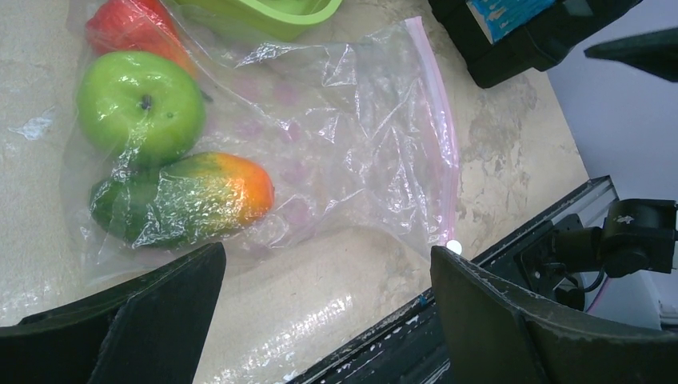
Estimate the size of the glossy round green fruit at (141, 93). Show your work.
Physical size ~ 7.6 cm
Opposite edges: (141, 51), (141, 166)
Apparent size = 166 - 51 = 115 px
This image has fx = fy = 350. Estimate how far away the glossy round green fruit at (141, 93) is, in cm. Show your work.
Depth = focal length * physical size / apparent size = 350 * 7.6 / 115 = 23.1 cm
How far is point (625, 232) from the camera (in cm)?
41.3
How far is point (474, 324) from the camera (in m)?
0.10
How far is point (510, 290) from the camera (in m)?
0.09
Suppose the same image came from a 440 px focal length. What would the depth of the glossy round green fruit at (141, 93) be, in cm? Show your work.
Depth = focal length * physical size / apparent size = 440 * 7.6 / 115 = 29.1 cm
